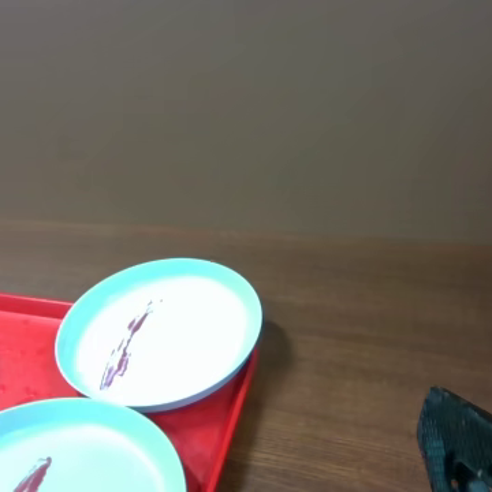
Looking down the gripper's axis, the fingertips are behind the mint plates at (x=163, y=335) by 26.7 cm.
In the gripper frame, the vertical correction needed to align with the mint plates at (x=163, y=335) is 17.7 cm down.
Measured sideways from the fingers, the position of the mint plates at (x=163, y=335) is 4.2 cm left.
